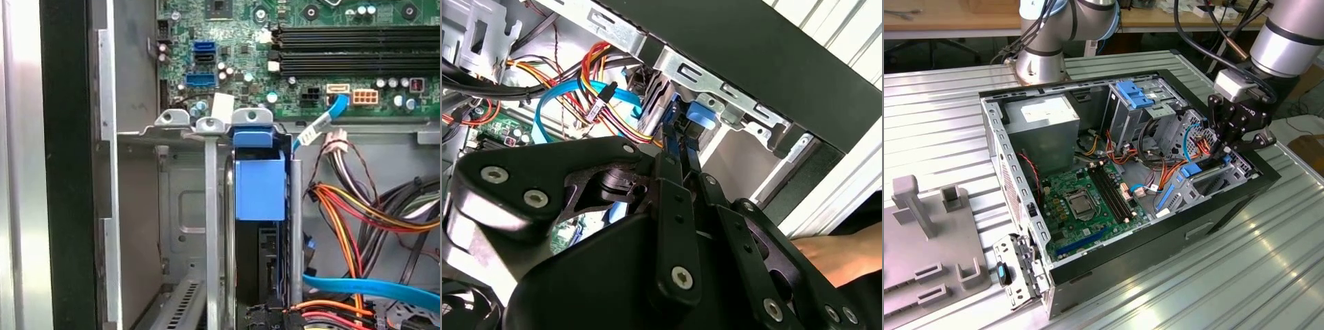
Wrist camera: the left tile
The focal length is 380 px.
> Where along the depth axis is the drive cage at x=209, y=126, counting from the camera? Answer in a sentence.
Looking through the camera, the drive cage at x=209, y=126 is about 0.165 m away.
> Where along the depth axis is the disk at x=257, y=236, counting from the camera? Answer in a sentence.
Looking through the camera, the disk at x=257, y=236 is about 0.168 m away.
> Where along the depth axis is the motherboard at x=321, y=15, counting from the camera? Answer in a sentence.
Looking through the camera, the motherboard at x=321, y=15 is about 0.295 m away.
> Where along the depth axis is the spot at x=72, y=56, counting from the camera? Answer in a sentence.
Looking through the camera, the spot at x=72, y=56 is about 0.153 m away.
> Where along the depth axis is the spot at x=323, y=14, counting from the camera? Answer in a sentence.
Looking through the camera, the spot at x=323, y=14 is about 0.295 m away.
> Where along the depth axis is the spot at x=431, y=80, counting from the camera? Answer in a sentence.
Looking through the camera, the spot at x=431, y=80 is about 0.287 m away.
